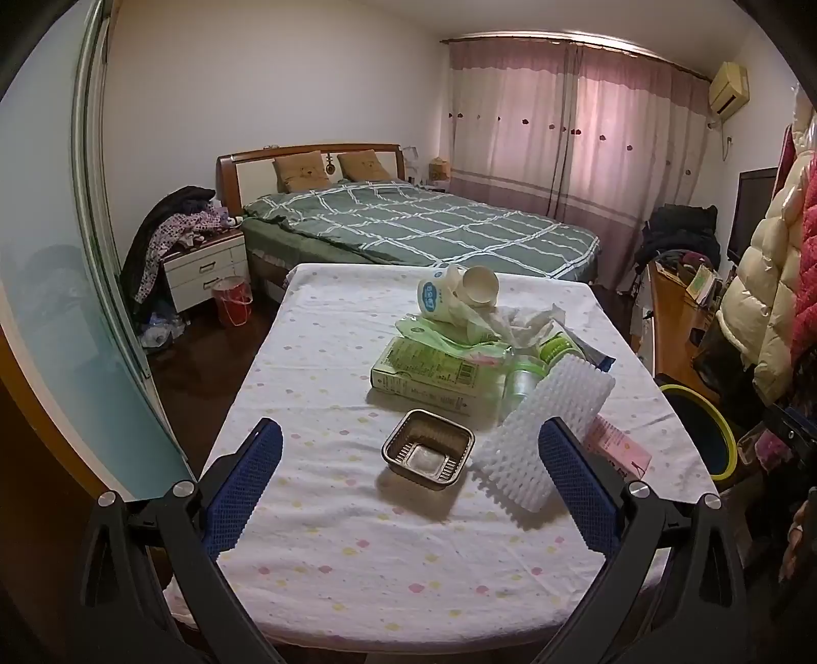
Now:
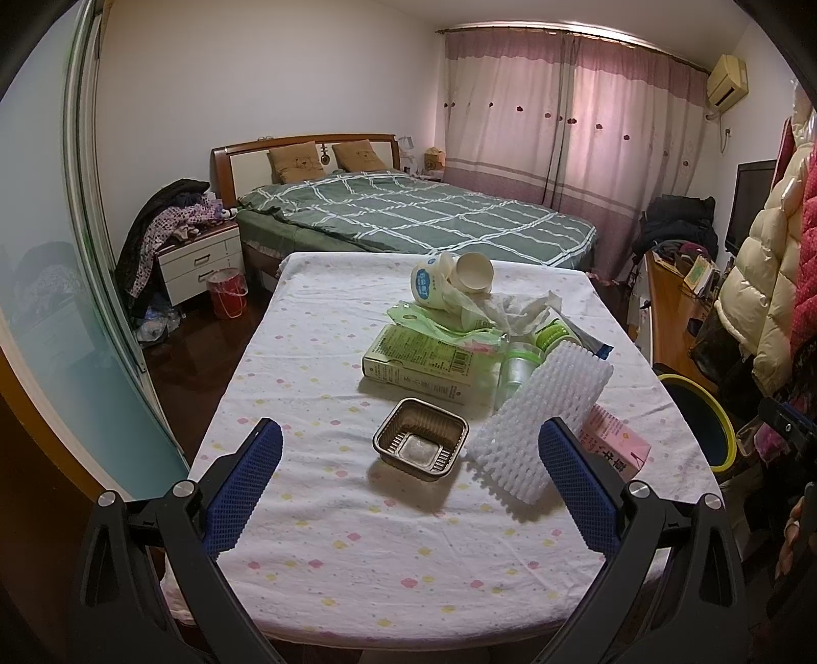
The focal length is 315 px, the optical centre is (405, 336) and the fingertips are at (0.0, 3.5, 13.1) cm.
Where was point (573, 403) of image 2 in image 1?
[576, 415]
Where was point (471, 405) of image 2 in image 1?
[476, 416]
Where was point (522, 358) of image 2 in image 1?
[526, 370]
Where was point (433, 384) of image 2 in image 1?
[439, 395]
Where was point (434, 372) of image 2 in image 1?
[441, 384]
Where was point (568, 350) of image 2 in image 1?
[571, 363]
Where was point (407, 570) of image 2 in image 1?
[415, 576]
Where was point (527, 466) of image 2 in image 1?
[531, 476]
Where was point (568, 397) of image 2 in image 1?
[571, 408]
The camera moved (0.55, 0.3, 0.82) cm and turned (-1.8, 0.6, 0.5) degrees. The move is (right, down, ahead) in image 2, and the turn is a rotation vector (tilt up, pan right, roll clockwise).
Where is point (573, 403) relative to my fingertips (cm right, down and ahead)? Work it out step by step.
In image 1: (576, 415)
Lens distortion: too large to triangulate
Estimated depth ≈ 24.3 cm
Right of the camera ≈ 14.7 cm
Down from the camera ≈ 5.9 cm
From the fingertips = (right, down, depth) − fingertips = (14.7, 5.9, 24.3) − (0.0, 3.5, 13.1) = (14.7, 2.4, 11.2) cm
Between the fingers? no
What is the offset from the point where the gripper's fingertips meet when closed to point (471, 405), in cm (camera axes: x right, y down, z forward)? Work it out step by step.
In image 1: (476, 416)
Lens distortion: small
Without the rotation = (476, 416) rotated by (1.8, -0.6, -0.5) degrees = (473, 405)
Disparity in x = 473 − 471 = 2 px, too small to triangulate
Estimated depth ≈ 32.7 cm
Right of the camera ≈ 7.1 cm
Down from the camera ≈ 7.5 cm
From the fingertips = (right, down, depth) − fingertips = (7.1, 7.5, 32.7) − (0.0, 3.5, 13.1) = (7.1, 4.0, 19.6) cm
Between the fingers? no
